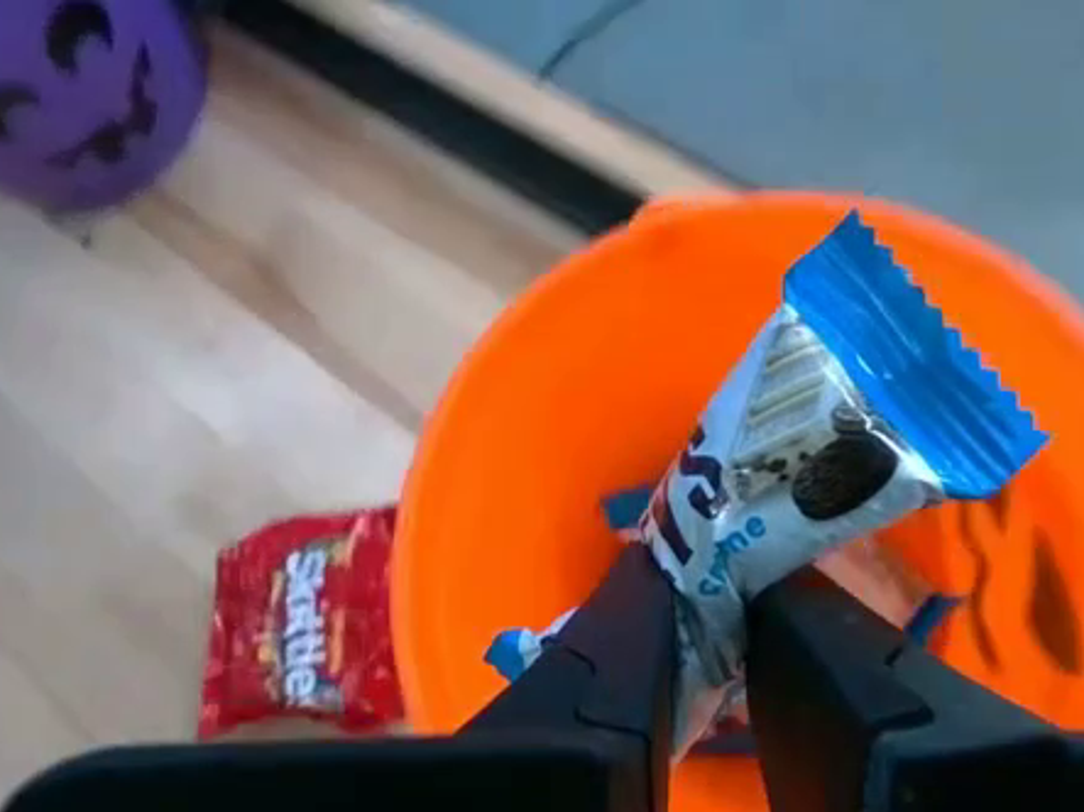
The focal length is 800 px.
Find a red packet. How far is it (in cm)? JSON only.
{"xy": [299, 664], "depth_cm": 26.2}
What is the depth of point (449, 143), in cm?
31.1
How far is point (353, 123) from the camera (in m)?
0.327
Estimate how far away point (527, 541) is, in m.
0.200
